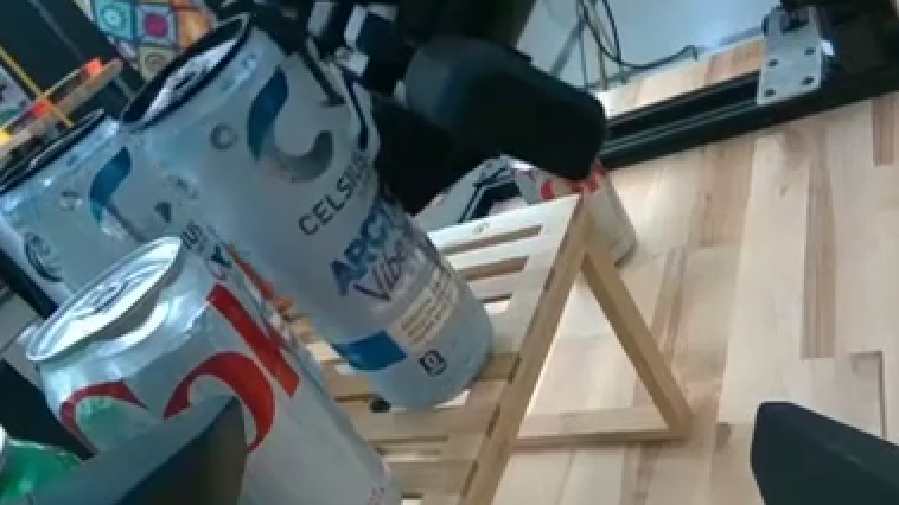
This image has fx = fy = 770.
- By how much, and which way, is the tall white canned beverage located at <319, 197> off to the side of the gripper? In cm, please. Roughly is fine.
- left by 5 centimetres
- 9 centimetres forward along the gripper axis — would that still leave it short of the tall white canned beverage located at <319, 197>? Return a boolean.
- true
